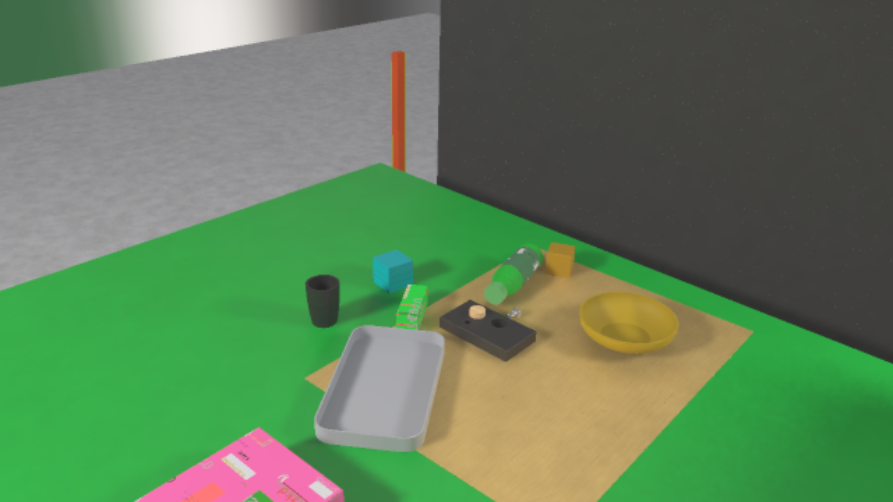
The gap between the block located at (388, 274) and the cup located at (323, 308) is 9.0 cm.
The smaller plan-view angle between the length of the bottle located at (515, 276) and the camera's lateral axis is 62°.
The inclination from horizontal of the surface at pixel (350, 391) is 0°.
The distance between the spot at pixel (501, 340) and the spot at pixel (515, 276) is 13.9 cm.
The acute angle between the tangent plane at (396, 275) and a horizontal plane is 90°.
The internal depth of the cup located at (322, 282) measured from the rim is 5.2 cm.
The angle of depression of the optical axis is 28°.
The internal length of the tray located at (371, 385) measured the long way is 20.4 cm.
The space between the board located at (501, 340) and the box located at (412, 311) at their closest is 2.6 cm.
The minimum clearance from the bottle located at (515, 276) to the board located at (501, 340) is 2.2 cm.
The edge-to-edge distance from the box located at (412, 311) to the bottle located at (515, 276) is 8.0 cm.
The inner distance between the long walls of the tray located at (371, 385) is 11.9 cm.
